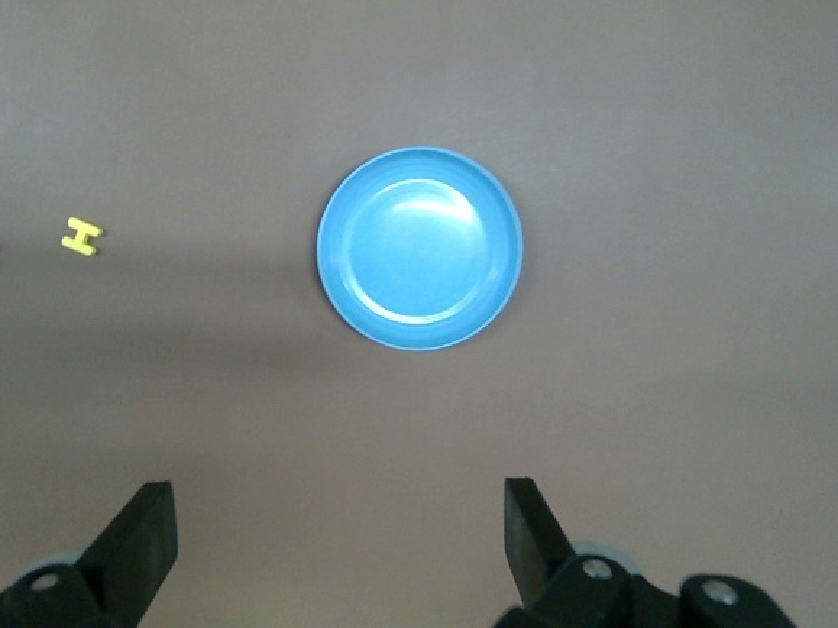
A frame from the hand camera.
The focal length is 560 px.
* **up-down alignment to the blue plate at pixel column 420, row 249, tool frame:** up by 47mm
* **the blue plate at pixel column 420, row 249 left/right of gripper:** right
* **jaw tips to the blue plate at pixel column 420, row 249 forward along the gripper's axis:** 404mm
